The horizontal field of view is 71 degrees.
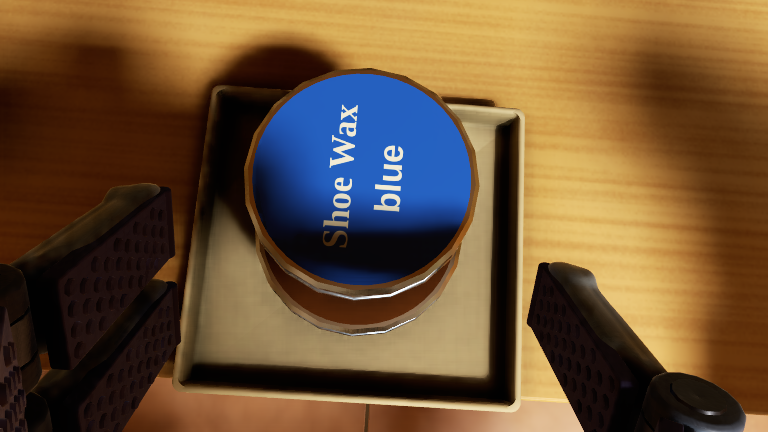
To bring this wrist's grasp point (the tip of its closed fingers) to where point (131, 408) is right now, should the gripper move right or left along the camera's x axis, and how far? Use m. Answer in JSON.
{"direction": "left", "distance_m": 0.049}

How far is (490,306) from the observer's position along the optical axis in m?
0.230

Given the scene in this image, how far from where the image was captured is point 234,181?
236mm

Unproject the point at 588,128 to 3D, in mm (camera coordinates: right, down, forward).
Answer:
(95, -41, 251)

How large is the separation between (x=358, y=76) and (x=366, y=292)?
67mm

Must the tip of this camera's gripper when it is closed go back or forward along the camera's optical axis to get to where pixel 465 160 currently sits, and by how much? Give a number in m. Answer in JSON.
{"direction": "forward", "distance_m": 0.034}

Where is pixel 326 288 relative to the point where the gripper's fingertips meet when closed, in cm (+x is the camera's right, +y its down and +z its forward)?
(-1.0, 0.1, 2.6)

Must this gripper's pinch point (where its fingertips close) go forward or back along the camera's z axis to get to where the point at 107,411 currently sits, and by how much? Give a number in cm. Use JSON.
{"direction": "back", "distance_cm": 2.3}

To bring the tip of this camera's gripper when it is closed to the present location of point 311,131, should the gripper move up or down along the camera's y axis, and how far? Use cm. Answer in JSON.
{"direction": "up", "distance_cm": 4.6}

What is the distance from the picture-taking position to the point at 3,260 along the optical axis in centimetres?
22.7

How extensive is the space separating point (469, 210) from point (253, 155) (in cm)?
6.7

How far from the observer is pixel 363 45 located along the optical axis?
0.254 meters

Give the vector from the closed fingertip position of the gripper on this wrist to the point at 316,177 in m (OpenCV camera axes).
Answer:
(-0.013, -0.032, 0.031)

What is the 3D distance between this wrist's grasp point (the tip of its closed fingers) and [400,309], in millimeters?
51

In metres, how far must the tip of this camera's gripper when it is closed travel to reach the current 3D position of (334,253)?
0.030

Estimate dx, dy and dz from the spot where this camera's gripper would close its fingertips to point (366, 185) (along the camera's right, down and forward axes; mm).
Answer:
(2, -30, 31)

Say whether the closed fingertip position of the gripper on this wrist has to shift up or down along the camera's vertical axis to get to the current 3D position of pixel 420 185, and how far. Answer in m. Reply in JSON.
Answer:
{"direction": "up", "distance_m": 0.030}

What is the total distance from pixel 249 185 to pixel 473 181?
0.221ft

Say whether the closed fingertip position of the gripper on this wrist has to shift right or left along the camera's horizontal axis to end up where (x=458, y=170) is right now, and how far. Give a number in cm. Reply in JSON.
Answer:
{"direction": "right", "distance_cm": 3.0}

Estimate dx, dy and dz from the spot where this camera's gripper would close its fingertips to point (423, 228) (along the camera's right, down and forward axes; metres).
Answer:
(0.019, -0.017, 0.030)
